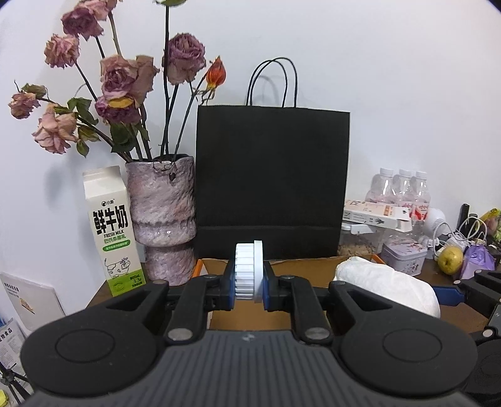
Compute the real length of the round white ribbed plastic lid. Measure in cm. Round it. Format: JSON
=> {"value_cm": 3}
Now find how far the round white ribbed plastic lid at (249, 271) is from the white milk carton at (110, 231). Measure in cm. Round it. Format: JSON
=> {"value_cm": 30}
